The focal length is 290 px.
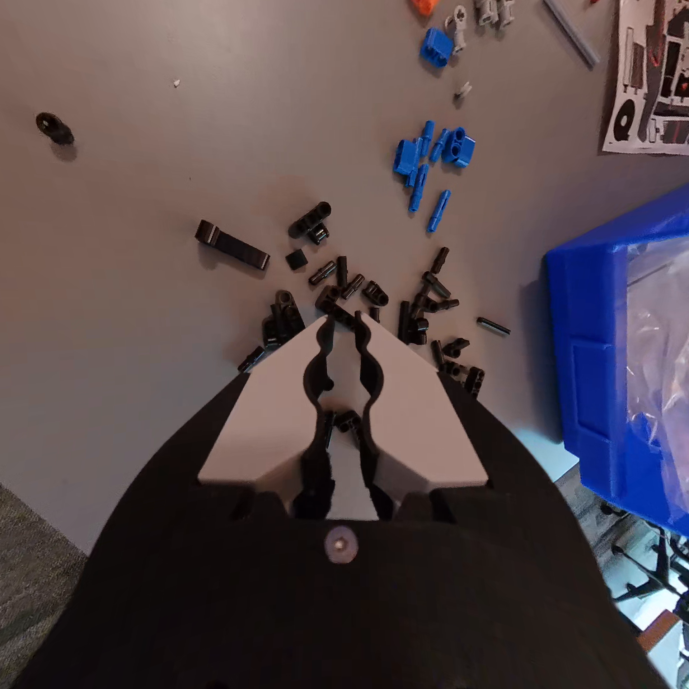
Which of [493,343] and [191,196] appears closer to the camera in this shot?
[191,196]

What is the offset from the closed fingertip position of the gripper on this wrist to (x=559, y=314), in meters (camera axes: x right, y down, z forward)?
(0.156, -0.007, 0.058)

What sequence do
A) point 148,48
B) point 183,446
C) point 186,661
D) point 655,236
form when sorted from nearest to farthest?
point 186,661 < point 183,446 < point 148,48 < point 655,236

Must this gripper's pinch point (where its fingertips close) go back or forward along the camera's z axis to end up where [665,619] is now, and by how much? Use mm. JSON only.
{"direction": "forward", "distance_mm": 672}

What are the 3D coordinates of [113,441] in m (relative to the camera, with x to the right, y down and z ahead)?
(-0.110, 0.046, 0.138)

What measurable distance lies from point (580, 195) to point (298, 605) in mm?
286

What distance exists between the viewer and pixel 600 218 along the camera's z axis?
0.733 feet

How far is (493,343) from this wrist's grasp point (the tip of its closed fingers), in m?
0.126

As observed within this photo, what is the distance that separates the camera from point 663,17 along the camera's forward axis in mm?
199

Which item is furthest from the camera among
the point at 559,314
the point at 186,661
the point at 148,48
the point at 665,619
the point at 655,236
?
the point at 665,619

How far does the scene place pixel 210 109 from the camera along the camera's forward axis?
0.123 meters

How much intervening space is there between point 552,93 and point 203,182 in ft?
0.720

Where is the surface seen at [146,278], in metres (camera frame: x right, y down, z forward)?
(-0.088, -0.029, 0.128)

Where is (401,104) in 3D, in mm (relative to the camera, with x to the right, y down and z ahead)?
(30, -126, 151)

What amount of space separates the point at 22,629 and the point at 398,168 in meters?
1.500

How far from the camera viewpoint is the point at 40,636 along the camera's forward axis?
861 millimetres

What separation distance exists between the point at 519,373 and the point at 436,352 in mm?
89

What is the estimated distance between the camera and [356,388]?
18.0 cm

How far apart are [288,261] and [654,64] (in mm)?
298

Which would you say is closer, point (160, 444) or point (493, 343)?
point (160, 444)

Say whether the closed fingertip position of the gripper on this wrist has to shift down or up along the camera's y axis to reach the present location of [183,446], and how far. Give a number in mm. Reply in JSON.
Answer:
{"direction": "down", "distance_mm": 40}

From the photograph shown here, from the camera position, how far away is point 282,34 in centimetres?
12.6

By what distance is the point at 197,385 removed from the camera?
0.479 feet

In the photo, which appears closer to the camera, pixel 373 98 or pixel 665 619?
pixel 373 98

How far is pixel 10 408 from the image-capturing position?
121mm

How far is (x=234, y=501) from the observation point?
59mm

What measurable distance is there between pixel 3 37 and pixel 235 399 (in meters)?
0.148
